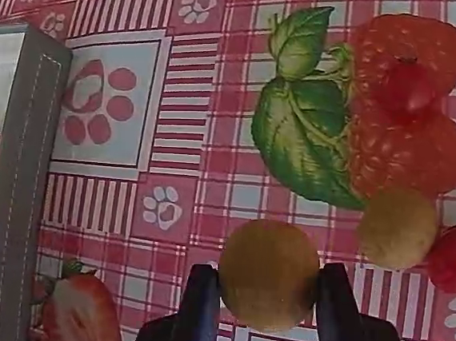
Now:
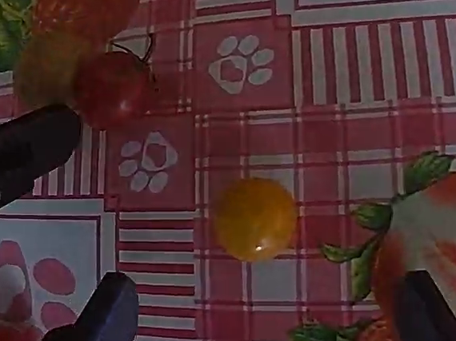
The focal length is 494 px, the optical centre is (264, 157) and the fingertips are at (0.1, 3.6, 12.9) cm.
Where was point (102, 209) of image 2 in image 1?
out of view
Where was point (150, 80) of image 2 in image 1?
out of view
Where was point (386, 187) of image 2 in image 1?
out of view
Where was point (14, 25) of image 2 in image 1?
[324, 151]
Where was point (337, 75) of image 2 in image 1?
out of view
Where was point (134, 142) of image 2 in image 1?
out of view
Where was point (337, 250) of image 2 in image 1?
out of view
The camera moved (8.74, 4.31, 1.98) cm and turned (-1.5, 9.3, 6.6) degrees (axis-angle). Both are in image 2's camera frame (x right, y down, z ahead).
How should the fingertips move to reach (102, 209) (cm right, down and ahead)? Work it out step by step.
Same point in image 1: out of view, so can't triangulate
Estimated depth ≈ 14.7 cm
Right of the camera ≈ -5.0 cm
Down from the camera ≈ 1.6 cm
From the fingertips = (right, down, depth) − fingertips = (-5.0, 1.6, 14.7) − (0.1, 3.6, 12.9) = (-5.1, -2.0, 1.8) cm
If I closed now, would that point be between the fingertips? no
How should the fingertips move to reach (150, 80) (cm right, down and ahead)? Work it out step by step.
Same point in image 1: out of view, so can't triangulate
Estimated depth ≈ 13.9 cm
Right of the camera = (x − centre x) × depth ÷ focal length = (150 − 264) × 13.9 ÷ 494 = -3.2 cm
Down from the camera = (y − centre y) × depth ÷ focal length = (80 − 157) × 13.9 ÷ 494 = -2.2 cm
From the fingertips = (right, down, depth) − fingertips = (-3.2, -2.2, 13.9) − (0.1, 3.6, 12.9) = (-3.3, -5.8, 1.0) cm
If I closed now, would that point be between the fingertips? no
